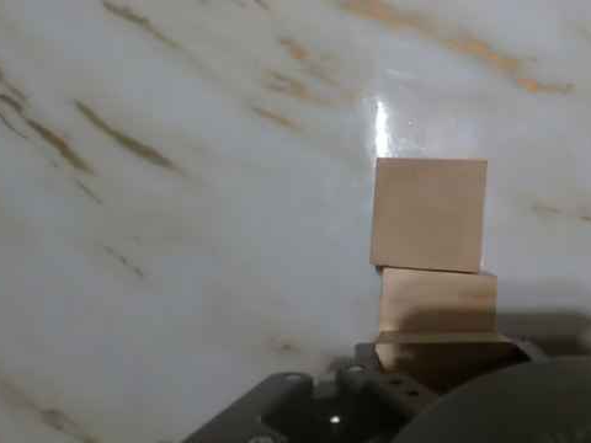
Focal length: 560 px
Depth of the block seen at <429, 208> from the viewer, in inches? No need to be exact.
The camera is 10in from the block seen at <429, 208>.
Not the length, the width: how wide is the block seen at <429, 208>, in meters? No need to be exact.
0.05m or so.
